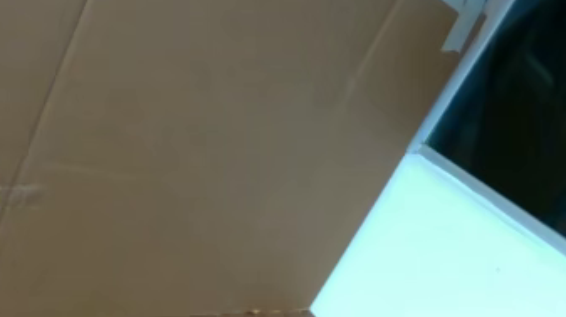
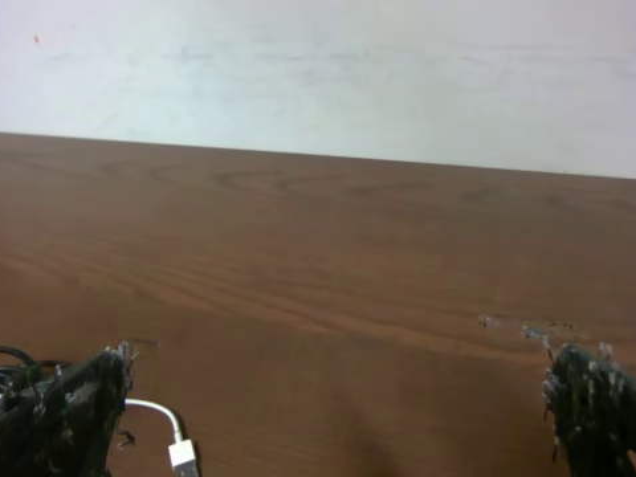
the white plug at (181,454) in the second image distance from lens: 0.26 meters
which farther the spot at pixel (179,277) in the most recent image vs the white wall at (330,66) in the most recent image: the white wall at (330,66) in the most recent image
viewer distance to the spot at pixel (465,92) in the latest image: 0.54 meters
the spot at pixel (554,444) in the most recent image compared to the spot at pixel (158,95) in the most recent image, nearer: the spot at pixel (554,444) in the most recent image
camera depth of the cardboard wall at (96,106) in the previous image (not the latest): 0.55 meters
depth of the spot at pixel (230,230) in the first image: 0.78 meters
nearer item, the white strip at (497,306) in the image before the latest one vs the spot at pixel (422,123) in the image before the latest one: the white strip at (497,306) in the image before the latest one
